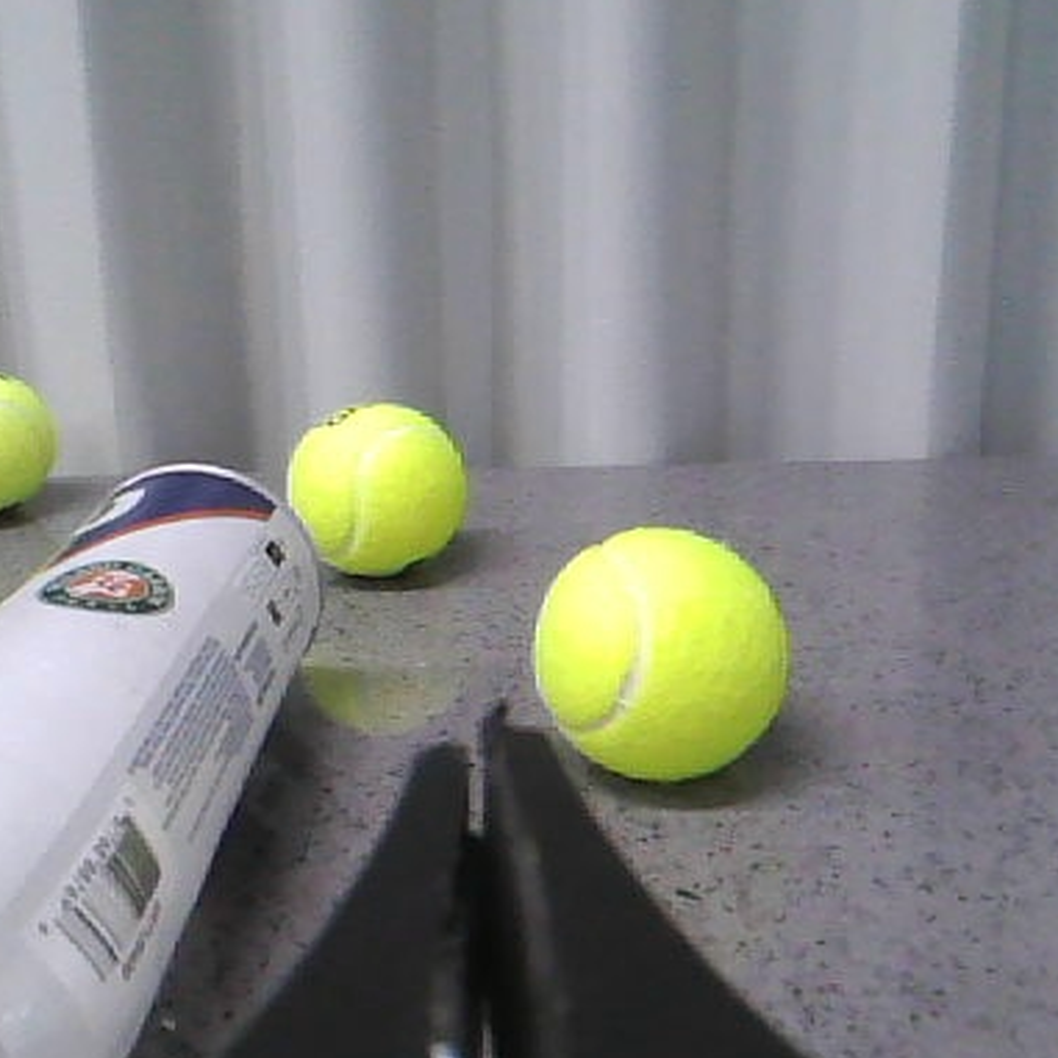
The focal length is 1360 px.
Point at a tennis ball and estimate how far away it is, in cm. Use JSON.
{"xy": [665, 637], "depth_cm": 33.3}
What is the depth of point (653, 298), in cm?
64.7
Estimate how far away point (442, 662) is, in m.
0.436
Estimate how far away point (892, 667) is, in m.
0.422
